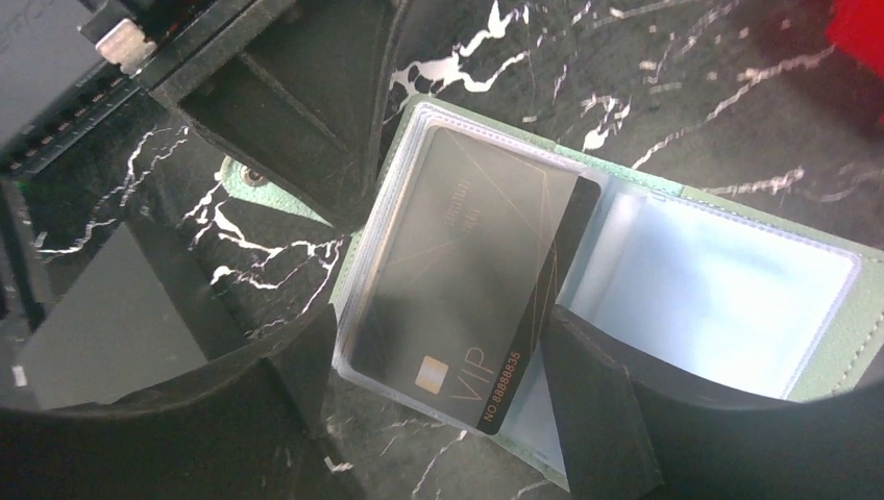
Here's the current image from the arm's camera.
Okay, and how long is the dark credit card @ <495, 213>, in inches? 3.4 in.
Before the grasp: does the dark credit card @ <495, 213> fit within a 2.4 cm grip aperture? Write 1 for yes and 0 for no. 0
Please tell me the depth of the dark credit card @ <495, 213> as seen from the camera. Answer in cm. 14.5 cm.
